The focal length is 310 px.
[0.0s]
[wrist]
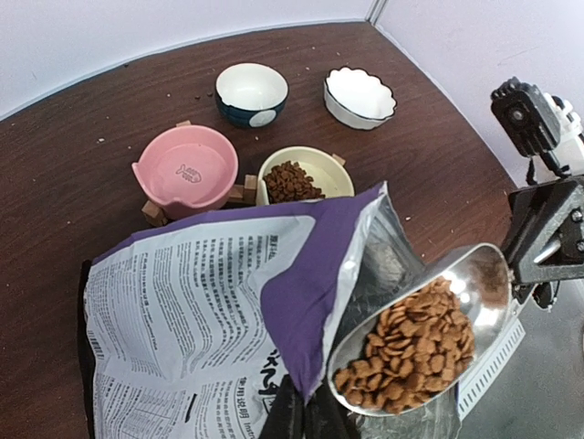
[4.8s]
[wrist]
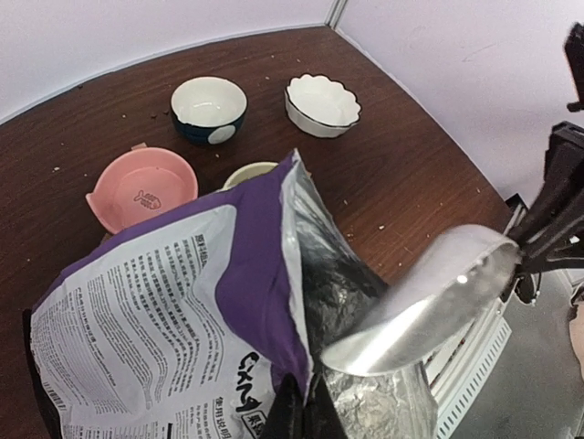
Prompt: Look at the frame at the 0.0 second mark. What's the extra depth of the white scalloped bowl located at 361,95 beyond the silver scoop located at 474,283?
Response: 39.9 centimeters

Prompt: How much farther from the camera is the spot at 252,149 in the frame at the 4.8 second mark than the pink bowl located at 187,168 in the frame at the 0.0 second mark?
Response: 7.3 centimeters

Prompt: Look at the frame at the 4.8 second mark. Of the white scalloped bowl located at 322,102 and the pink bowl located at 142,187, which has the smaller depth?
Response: The pink bowl

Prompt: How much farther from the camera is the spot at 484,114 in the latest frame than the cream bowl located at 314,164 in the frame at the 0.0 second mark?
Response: 18.3 centimeters

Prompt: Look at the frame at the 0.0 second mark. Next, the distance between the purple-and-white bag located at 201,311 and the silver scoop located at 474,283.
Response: 15.8 centimeters

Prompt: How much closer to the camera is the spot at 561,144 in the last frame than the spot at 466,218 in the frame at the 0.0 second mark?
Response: 36.9 centimeters

